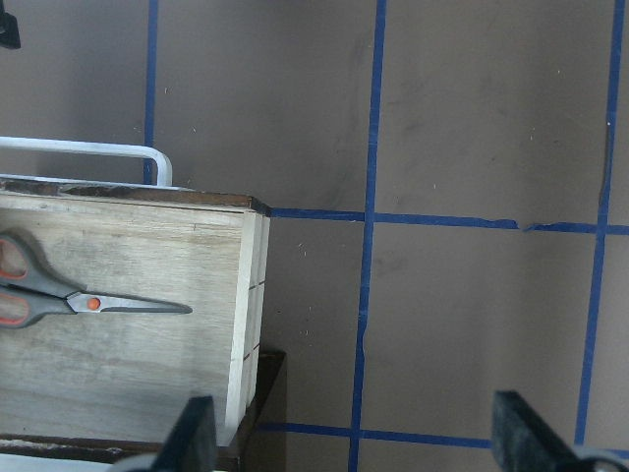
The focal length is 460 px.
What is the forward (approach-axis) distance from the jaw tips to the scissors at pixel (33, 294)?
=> approx. 0.220 metres
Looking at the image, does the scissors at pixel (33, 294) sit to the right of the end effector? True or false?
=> false
